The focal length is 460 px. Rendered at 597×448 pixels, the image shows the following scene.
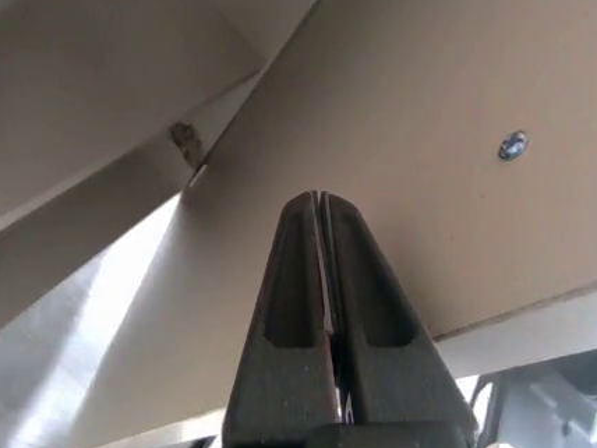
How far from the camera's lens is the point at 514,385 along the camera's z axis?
0.429 metres

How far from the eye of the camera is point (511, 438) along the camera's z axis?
0.403 meters

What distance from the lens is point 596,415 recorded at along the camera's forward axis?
457 millimetres

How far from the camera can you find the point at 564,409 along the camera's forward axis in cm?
44.3

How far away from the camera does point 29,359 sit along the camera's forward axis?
0.598m

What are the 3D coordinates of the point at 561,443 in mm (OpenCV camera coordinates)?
(245, 205, 426)

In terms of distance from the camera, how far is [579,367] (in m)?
0.451

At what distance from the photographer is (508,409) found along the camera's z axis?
41.4 centimetres

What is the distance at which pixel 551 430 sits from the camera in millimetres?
427

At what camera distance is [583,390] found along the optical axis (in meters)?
0.457
